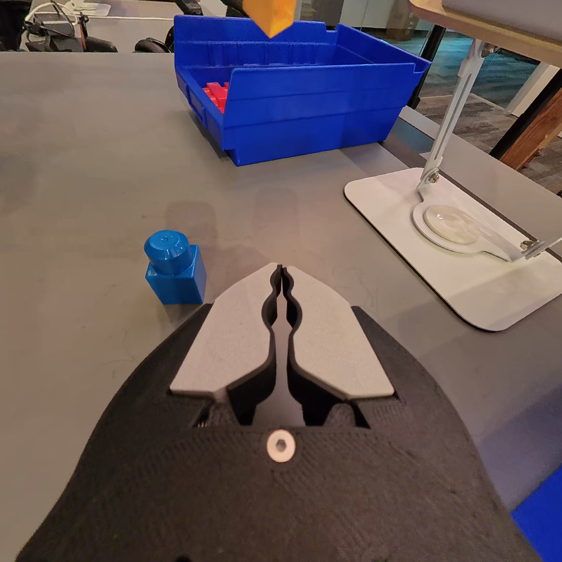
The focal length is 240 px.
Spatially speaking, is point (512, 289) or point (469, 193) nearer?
point (512, 289)

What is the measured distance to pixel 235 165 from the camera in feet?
1.018

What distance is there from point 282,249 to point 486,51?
223mm

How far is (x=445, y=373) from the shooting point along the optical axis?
0.179 metres

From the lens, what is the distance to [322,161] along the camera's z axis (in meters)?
0.339

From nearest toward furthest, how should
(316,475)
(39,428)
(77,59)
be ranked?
1. (316,475)
2. (39,428)
3. (77,59)

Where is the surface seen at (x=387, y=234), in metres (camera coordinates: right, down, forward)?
(0.117, -0.051, 0.259)

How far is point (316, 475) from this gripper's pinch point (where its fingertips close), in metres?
0.109

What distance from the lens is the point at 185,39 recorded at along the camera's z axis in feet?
1.092

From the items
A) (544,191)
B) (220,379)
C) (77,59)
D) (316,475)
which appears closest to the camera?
(316,475)

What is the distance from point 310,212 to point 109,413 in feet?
0.830

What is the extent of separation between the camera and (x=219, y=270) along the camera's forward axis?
0.698 feet

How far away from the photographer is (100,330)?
0.171 metres

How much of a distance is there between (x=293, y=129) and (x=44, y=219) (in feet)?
0.935

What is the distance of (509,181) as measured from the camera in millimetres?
363

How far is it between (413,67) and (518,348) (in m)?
0.346

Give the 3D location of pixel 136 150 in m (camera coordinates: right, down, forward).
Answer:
(-0.187, -0.169, 0.305)

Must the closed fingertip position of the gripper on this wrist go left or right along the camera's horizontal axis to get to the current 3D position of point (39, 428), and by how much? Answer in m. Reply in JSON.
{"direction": "left", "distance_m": 0.140}

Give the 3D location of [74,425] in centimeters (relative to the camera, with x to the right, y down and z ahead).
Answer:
(-12.2, 8.5, 13.9)

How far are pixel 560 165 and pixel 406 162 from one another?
3175mm

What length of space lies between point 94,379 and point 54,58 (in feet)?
2.128

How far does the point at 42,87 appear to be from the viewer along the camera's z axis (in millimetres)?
377

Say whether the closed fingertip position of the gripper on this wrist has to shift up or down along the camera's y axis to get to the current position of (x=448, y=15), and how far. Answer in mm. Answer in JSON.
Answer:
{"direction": "up", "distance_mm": 196}

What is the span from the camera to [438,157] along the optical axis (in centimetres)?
28.5

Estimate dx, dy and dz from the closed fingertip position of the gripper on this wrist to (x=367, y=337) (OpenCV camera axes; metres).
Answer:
(0.029, 0.027, -0.063)

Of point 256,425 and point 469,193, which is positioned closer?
point 256,425

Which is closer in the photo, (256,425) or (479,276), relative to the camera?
(256,425)
